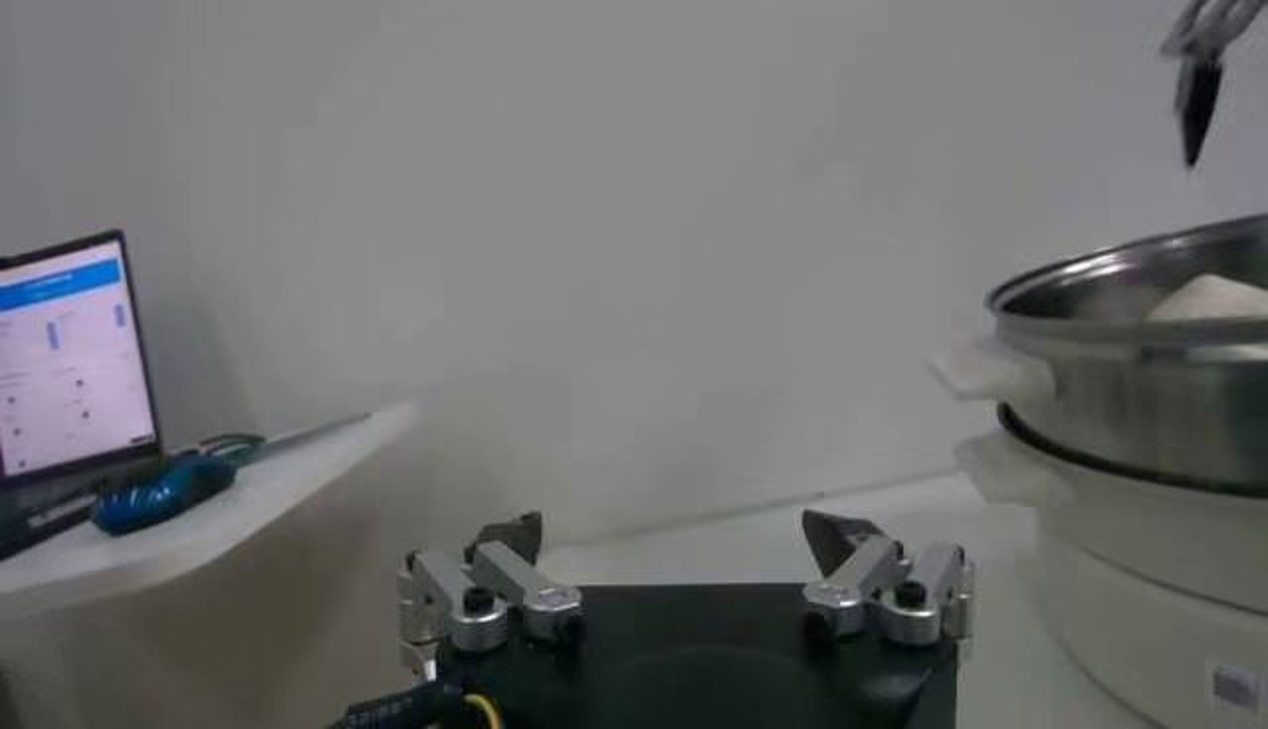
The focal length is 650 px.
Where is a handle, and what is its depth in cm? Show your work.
Location: (983, 371)
Endpoints: (932, 370), (1051, 370)
Size in pixels = 1051 - 932 = 119 px
Real size ~ 6.3 cm
Depth = focal length * real size / size in pixels = 650 * 6.3 / 119 = 34.4 cm
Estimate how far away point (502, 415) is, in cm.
72.4
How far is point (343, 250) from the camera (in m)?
0.71
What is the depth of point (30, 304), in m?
0.69
